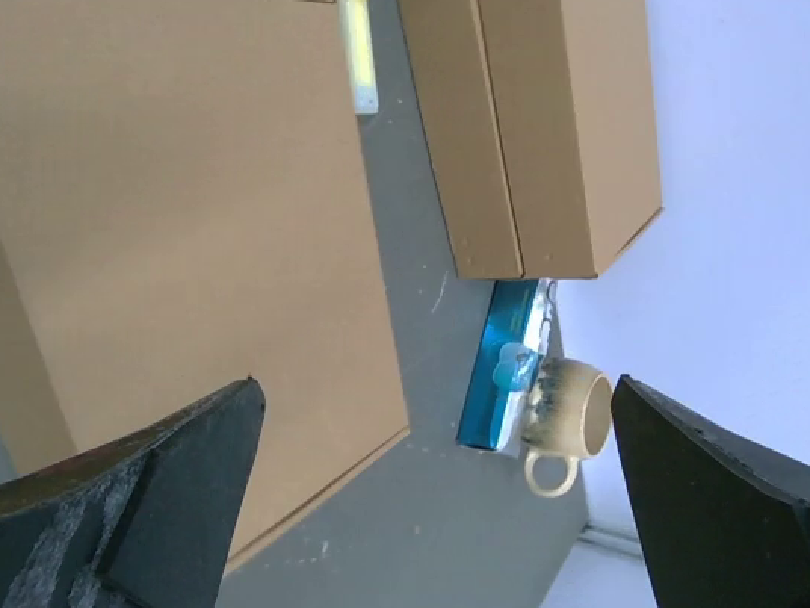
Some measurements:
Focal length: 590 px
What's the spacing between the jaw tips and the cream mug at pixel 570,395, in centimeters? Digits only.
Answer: 43.4
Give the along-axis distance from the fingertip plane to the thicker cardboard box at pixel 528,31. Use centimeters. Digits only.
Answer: 32.9
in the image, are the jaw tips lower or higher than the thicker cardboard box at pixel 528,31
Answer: Lower.
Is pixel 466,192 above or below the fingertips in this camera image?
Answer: Above.
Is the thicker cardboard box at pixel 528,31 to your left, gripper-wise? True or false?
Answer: False.
